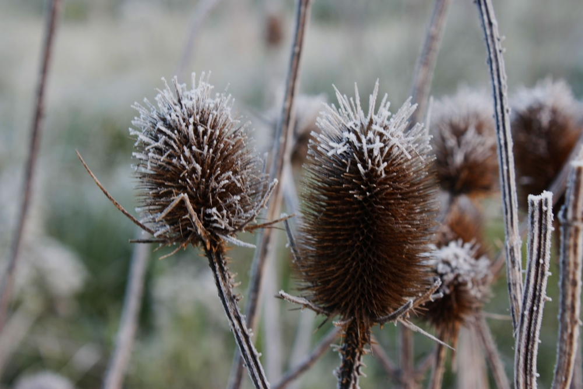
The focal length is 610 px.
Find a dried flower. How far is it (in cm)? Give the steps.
Location: (464, 143)
Opposite edges: (460, 90), (470, 195)
Span in the image = √((470 - 460)² + (195 - 90)²) = 105 px
Physical span ≈ 4.6 cm
Depth = focal length · physical span / span in the image = 610 · 4.6 / 105 = 26.7 cm
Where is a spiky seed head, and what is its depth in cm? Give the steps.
Location: (366, 211)
Opposite edges: (361, 333), (377, 81)
Span in the image = √((377 - 361)² + (333 - 81)²) = 253 px
Physical span ≈ 7.3 cm
Depth = focal length · physical span / span in the image = 610 · 7.3 / 253 = 17.6 cm
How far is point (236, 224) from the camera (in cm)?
17.6
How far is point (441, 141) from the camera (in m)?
0.268
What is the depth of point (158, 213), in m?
0.181
